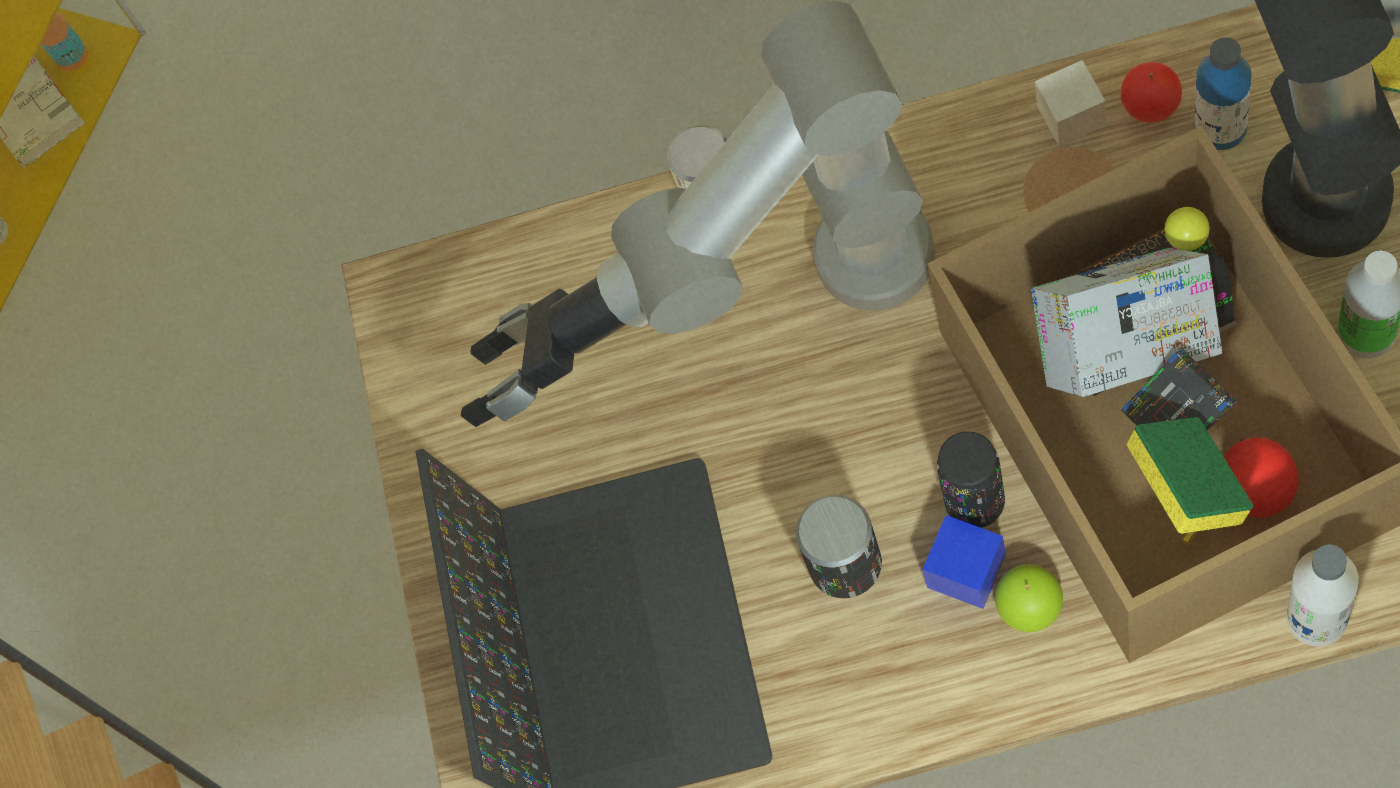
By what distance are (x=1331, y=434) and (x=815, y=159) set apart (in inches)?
23.08

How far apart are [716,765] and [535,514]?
1.080 ft

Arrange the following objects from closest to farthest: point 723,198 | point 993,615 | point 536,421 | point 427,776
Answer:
point 723,198
point 993,615
point 536,421
point 427,776

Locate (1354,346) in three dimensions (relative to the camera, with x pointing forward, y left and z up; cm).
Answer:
(247.1, -65.1, 4.7)

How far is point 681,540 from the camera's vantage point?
252.1 cm

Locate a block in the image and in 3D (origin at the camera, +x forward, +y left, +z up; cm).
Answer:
(1070, 103), at (258.6, -38.6, 30.2)

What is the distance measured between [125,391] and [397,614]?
57.6 cm

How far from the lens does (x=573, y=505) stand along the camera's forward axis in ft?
8.38

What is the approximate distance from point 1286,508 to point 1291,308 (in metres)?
0.20

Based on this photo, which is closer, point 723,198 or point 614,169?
point 723,198

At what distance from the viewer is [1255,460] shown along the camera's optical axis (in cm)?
237.6

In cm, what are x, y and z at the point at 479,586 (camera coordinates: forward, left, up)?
(242.0, 21.5, -18.8)

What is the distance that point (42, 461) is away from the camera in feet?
12.19

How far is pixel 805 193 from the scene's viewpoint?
8.723 ft

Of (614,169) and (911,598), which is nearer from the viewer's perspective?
(911,598)

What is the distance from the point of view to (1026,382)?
2.53 m

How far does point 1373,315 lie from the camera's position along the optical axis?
2.39 metres

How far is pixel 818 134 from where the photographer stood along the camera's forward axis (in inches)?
87.94

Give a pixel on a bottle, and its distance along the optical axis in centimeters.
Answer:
(1322,596), 226.5 centimeters
